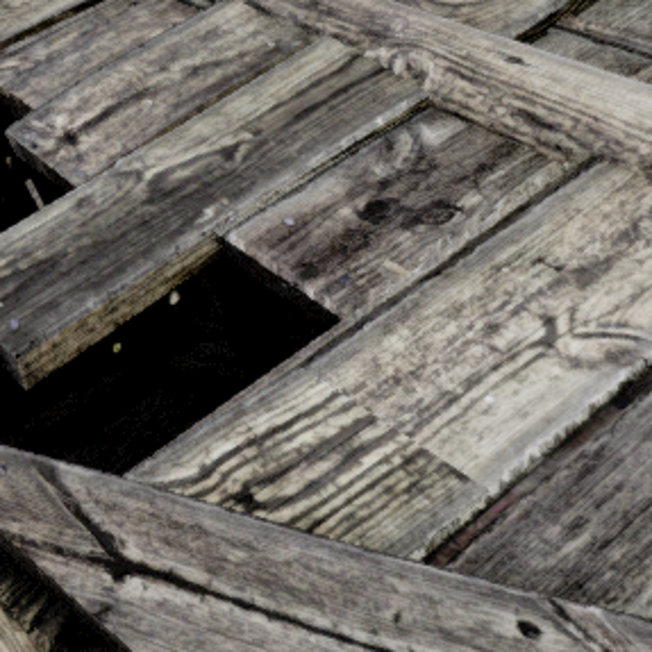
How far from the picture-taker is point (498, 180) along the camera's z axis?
8.35 ft

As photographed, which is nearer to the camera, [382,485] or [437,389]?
[382,485]

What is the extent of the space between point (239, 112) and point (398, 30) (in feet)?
2.17

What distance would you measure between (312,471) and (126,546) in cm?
51

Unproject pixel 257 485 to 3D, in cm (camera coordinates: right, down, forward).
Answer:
(-16, 38, 169)

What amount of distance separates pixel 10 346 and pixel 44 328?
0.39 feet

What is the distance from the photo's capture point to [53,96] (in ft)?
10.2

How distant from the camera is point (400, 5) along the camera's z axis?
10.2ft

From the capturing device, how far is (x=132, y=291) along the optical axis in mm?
2295

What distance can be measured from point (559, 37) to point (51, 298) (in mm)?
2135

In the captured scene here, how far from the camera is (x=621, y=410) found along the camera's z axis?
1835mm

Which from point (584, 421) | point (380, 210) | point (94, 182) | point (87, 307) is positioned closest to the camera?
point (584, 421)

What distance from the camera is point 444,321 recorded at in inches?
81.4

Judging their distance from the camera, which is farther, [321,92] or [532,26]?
[532,26]

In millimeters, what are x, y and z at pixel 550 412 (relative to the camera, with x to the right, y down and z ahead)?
(521, 220, 1836)

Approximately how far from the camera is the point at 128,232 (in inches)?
96.6

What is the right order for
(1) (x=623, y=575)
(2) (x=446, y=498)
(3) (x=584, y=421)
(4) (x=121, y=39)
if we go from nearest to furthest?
(1) (x=623, y=575), (2) (x=446, y=498), (3) (x=584, y=421), (4) (x=121, y=39)

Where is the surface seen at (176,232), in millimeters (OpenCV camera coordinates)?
(-504, -296, 2438)

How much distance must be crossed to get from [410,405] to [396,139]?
1196 mm

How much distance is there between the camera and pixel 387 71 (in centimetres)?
297

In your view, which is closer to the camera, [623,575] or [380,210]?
[623,575]

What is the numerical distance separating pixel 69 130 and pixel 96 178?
0.36 m

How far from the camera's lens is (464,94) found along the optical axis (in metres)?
2.80
